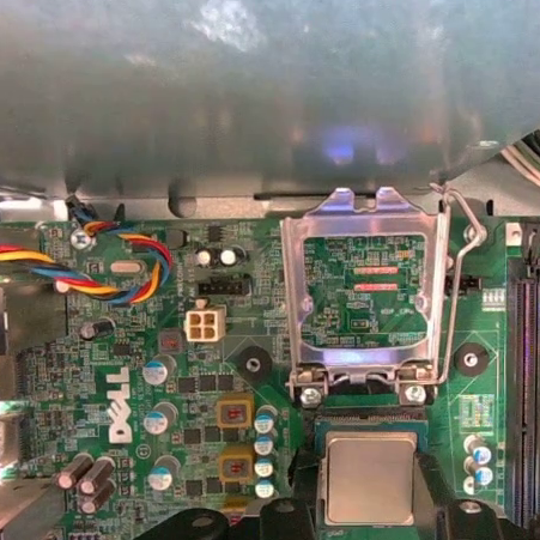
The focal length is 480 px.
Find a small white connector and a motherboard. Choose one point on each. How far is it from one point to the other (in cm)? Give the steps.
Small white connector: at (204, 323), depth ~ 15.0 cm
Motherboard: at (171, 404), depth ~ 16.4 cm
Gap across the image ~ 3.3 cm
Depth gap = 16.4 - 15.0 = 1.4 cm
Distance = sqrt(gap across the image**2 + depth gap**2) = sqrt(3.3**2 + 1.4**2) = 3.6 cm
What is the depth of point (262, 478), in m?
0.161
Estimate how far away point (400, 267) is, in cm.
16.5
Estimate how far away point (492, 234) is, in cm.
16.6
